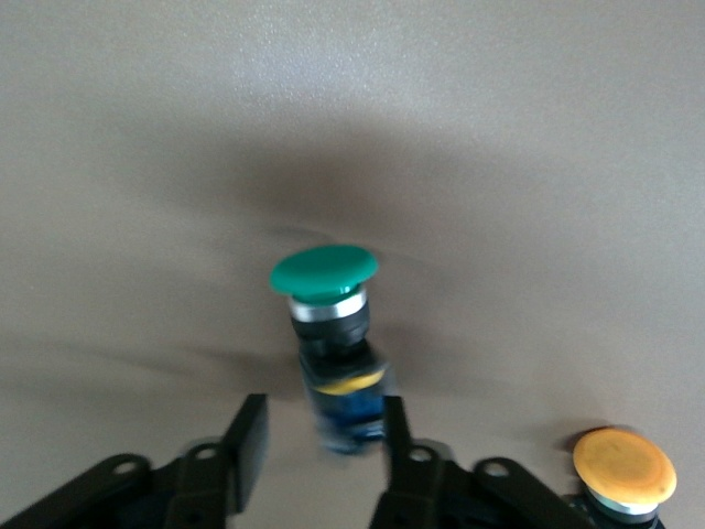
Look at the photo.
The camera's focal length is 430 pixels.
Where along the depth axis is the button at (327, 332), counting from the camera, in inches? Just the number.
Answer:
5.9
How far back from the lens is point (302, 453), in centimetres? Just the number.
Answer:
20.7
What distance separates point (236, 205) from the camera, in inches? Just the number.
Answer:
6.6
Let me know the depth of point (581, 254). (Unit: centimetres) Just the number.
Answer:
17.8
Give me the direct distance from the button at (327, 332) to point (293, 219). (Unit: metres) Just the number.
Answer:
0.049
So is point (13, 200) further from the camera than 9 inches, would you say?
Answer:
Nope
